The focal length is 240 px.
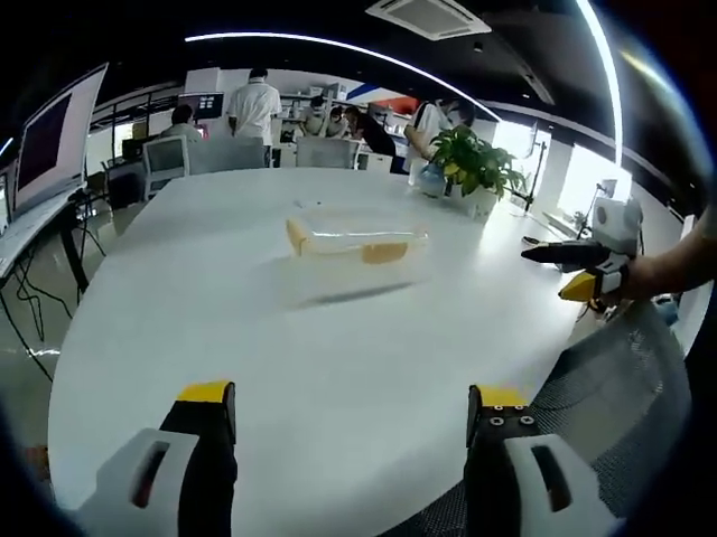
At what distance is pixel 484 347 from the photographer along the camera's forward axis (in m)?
0.251

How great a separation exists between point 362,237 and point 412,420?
0.629ft

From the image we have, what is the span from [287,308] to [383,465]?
19.2cm

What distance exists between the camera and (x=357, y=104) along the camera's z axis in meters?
4.569

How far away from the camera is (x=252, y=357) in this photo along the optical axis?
198mm

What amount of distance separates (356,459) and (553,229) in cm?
182.9

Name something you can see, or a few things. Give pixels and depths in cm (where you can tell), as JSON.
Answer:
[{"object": "monitor", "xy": [55, 134]}, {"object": "grey mesh chair", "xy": [627, 392]}, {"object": "white round table", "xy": [336, 347], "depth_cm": 22.7}, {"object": "yellow latch", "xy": [296, 236], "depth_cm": 26.0}, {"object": "potted plant", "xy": [476, 168], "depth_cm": 69.0}, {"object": "clear plastic container", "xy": [356, 248]}]

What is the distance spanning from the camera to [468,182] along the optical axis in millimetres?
716

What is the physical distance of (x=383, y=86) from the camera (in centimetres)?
419.9

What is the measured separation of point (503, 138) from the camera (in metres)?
4.055

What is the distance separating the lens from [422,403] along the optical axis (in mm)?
184

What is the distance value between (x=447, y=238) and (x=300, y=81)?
584.6 cm

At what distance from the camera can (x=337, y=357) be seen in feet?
0.711

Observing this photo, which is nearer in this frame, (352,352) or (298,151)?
(352,352)

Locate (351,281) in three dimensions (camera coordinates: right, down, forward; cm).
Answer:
(-0.6, 0.6, 32.3)

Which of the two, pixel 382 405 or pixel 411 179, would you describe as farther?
pixel 411 179

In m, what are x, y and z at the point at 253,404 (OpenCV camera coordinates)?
(-0.082, 0.103, 0.159)
